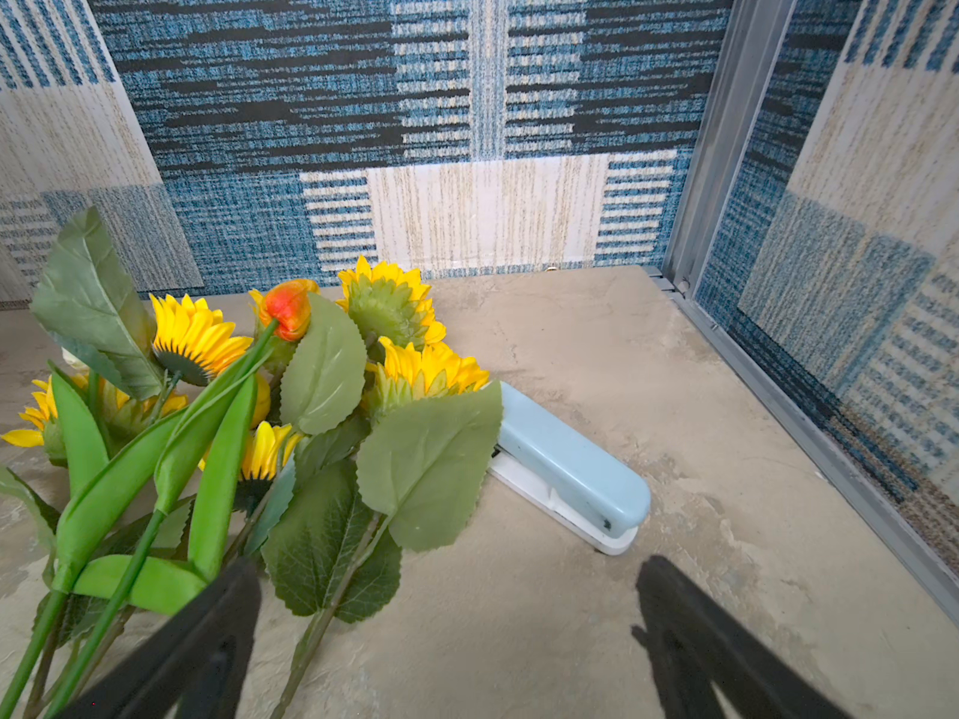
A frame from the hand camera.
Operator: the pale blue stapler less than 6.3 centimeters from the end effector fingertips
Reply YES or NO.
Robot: NO
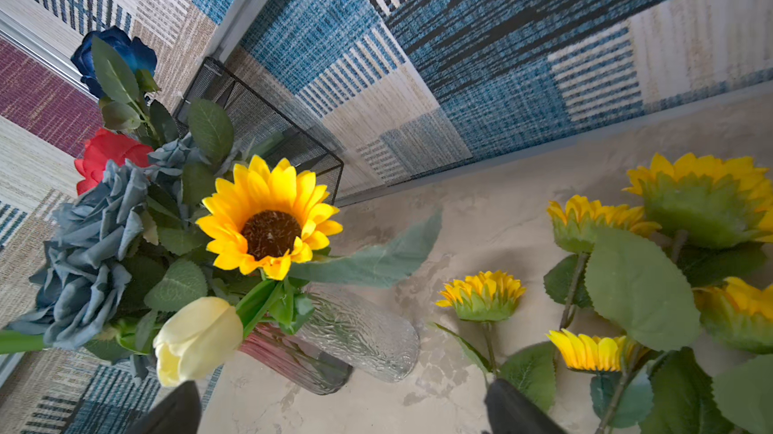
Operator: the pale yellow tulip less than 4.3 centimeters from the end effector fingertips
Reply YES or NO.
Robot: NO
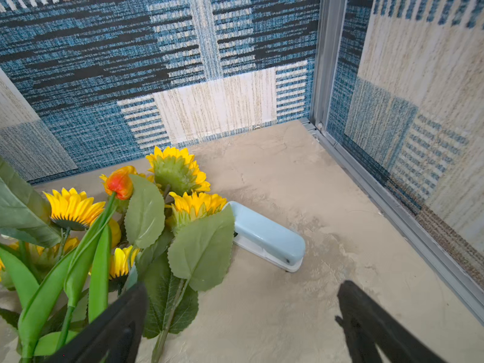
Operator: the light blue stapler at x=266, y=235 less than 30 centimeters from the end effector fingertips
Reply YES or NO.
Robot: YES
